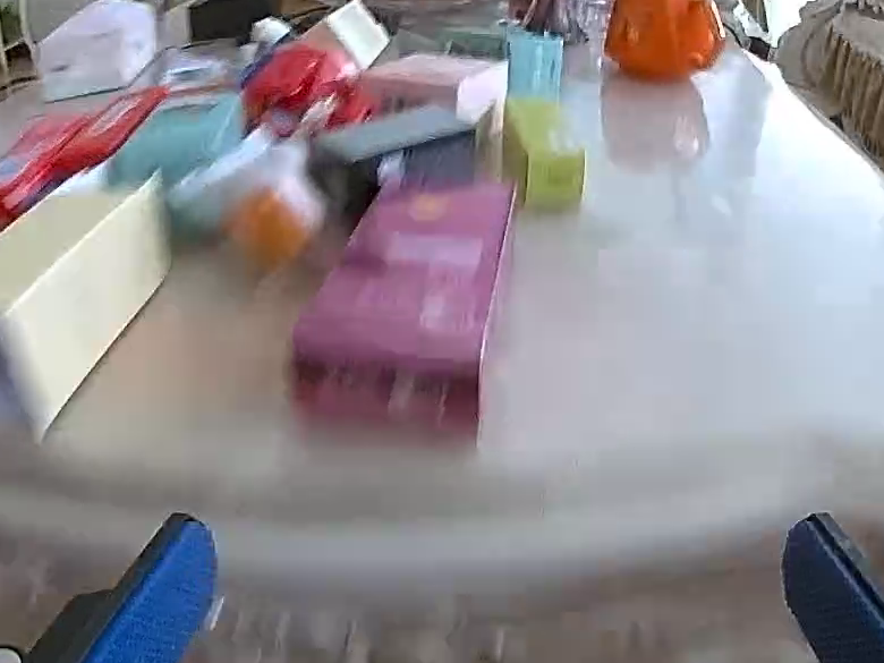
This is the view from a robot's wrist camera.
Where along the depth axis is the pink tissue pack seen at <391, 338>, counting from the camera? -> The depth is 7.7 inches.
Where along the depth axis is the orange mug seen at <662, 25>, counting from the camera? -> The depth is 20.7 inches.
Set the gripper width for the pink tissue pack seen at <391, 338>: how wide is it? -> I'd put it at 2.2 inches.
